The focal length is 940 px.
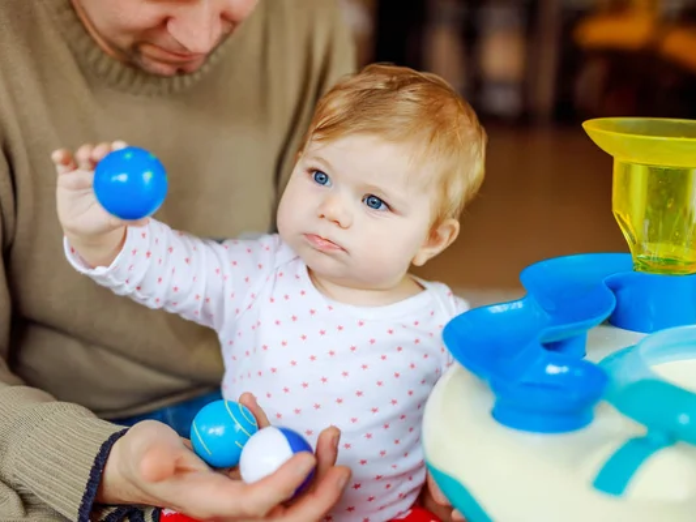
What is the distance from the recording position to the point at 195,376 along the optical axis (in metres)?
1.17

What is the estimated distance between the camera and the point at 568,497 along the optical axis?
0.60 metres

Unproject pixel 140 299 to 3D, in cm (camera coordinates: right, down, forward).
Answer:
(-21, 4, 94)

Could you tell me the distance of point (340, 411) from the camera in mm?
909

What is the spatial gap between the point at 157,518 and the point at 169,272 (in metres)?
0.24

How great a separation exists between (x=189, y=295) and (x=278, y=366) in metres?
0.11

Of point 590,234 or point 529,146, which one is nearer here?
point 590,234

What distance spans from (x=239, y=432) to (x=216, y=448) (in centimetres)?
2

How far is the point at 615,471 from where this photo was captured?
61 centimetres

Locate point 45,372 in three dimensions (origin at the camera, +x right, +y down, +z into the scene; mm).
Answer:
(-353, 130, 1101)

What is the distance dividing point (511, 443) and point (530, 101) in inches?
156

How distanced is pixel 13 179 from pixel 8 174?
0.07 ft

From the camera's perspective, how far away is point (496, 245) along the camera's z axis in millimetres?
2755

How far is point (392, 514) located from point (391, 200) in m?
0.32

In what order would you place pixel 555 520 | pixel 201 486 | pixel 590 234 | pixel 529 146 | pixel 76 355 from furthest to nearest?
pixel 529 146 > pixel 590 234 > pixel 76 355 > pixel 201 486 > pixel 555 520

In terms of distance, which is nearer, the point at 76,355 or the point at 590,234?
the point at 76,355

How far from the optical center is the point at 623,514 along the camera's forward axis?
0.59 metres

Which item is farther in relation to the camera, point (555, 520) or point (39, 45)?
point (39, 45)

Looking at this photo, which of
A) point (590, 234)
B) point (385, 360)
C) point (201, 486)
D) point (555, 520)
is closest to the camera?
point (555, 520)

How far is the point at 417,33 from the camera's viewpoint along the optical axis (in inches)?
174

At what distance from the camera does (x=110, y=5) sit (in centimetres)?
96

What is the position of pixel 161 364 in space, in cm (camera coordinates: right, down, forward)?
(-23, 13, 115)

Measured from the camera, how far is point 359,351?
0.92m
